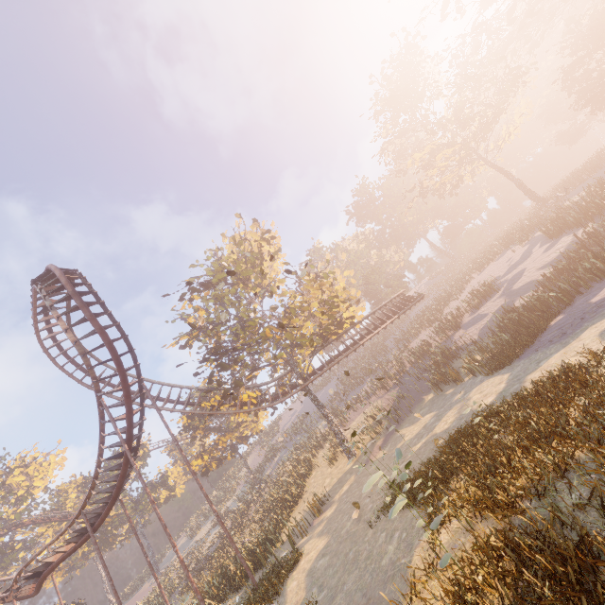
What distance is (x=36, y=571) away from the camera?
18.3m

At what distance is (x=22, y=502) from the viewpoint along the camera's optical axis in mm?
50281

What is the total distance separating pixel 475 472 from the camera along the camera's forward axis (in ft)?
24.4

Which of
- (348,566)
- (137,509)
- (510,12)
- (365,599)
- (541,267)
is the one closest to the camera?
(365,599)

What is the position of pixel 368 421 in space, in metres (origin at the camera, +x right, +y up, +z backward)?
(5.78, -10.44, -26.62)

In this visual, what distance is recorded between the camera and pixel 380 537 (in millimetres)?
9305

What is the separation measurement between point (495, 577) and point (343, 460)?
68.6 feet

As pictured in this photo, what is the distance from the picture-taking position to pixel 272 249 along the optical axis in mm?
27562

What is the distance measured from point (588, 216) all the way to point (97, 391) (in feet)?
110

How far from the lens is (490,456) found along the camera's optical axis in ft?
24.1

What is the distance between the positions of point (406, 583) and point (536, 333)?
13079 millimetres

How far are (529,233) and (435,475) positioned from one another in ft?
106

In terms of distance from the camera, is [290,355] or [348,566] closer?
[348,566]

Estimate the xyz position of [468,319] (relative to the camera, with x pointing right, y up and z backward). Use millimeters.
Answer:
(14816, -1477, -27016)

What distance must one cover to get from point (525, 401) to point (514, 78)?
36332 millimetres

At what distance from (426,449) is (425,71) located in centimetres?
4502

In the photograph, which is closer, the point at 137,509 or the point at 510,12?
the point at 510,12

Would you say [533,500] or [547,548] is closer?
[547,548]

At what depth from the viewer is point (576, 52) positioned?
102 ft

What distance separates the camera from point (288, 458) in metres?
37.8

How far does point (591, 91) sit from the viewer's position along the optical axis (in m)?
31.5

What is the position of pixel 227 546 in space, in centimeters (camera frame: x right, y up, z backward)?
(-740, -2407, -2980)

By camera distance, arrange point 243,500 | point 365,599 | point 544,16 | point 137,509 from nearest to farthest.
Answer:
point 365,599 → point 544,16 → point 243,500 → point 137,509
